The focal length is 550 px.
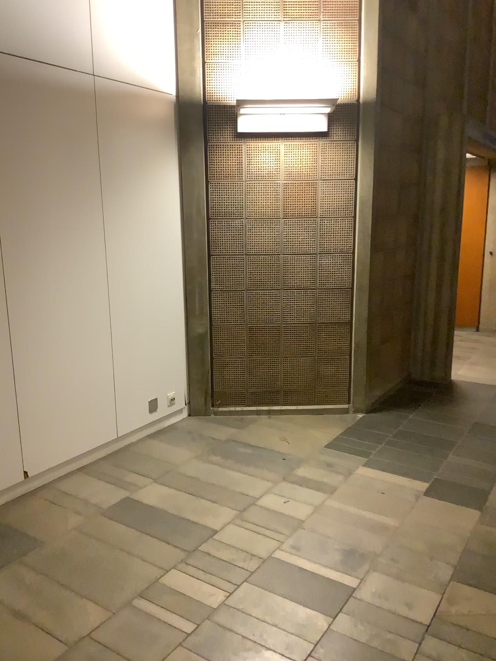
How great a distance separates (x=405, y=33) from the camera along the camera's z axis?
13.4ft

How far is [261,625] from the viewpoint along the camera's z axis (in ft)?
6.54

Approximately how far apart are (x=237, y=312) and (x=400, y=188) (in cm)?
177

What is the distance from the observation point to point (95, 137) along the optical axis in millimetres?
3109

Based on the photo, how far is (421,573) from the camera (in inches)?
90.0

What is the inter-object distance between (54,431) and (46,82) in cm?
186

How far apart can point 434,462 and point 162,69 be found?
2.96 metres

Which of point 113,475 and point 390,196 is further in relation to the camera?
point 390,196

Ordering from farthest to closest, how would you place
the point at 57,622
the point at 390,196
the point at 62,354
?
the point at 390,196 → the point at 62,354 → the point at 57,622

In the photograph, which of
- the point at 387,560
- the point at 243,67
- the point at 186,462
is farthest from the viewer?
the point at 243,67

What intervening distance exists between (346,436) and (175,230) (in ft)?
5.95

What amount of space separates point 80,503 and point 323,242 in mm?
2300

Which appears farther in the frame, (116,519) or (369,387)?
(369,387)

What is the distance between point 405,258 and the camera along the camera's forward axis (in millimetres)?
4738

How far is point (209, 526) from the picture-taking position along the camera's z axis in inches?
104

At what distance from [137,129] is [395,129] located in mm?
2010

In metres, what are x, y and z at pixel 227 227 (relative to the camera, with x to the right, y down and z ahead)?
(-0.14, -0.67, 3.86)

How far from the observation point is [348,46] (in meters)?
3.62

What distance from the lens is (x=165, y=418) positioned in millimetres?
3838

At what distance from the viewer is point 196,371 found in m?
4.05

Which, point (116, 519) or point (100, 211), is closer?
point (116, 519)

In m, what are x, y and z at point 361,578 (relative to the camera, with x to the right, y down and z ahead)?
(0.47, 1.04, 2.25)

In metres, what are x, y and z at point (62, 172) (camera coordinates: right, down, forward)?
(-0.99, -0.80, 2.94)
